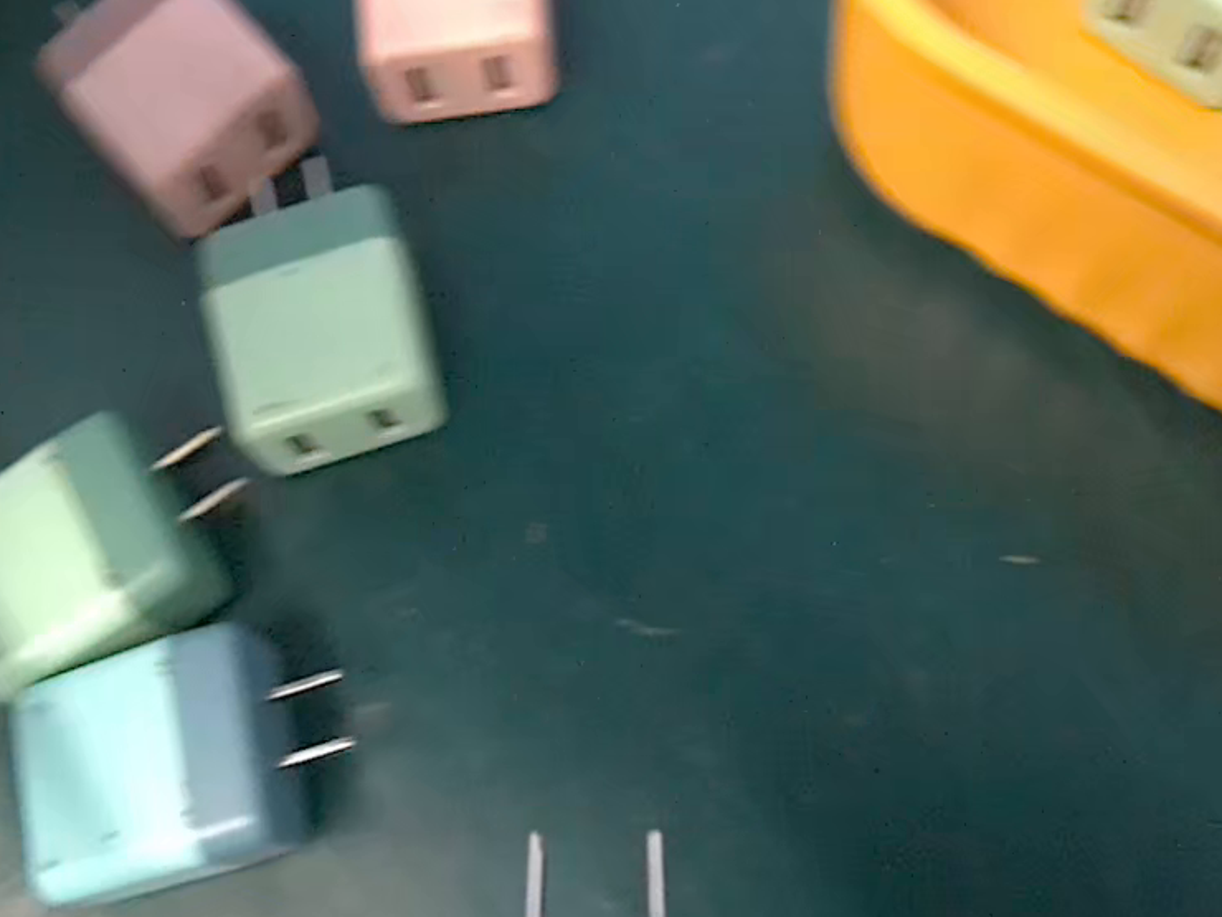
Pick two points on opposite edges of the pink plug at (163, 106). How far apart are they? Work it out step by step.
Physical span ~ 4.4 cm
Edges: (105, 158), (256, 25)
Span in the image = sqrt((256 - 105)**2 + (158 - 25)**2) = 201 px
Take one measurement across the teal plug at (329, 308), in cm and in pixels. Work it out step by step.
Physical span ~ 4.4 cm
Edges: (209, 335), (419, 289)
Span in the image = sqrt((419 - 209)**2 + (335 - 289)**2) = 215 px
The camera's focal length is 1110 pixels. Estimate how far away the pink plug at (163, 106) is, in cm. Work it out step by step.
Depth = focal length * physical span / span in the image = 1110 * 4.4 / 201 = 24.3 cm
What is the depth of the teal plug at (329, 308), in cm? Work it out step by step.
Depth = focal length * physical span / span in the image = 1110 * 4.4 / 215 = 22.7 cm
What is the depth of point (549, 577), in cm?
23.6
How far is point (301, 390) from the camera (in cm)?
22.6
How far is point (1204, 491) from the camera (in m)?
0.23
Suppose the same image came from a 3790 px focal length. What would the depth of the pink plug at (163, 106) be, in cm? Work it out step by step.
Depth = focal length * physical span / span in the image = 3790 * 4.4 / 201 = 83.0 cm
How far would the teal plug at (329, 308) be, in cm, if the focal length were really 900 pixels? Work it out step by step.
Depth = focal length * physical span / span in the image = 900 * 4.4 / 215 = 18.4 cm
